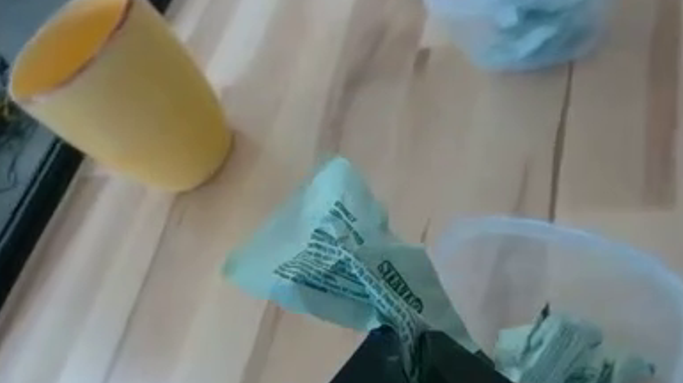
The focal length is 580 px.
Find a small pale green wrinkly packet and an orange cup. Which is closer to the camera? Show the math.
Small pale green wrinkly packet: pixel (323, 261), depth ~ 11.6 cm
Orange cup: pixel (110, 84), depth ~ 28.0 cm
Compare the depths: 11.6 < 28.0
Closer: small pale green wrinkly packet
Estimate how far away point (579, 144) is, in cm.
24.6
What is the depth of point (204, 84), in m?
0.334
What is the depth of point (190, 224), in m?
0.341
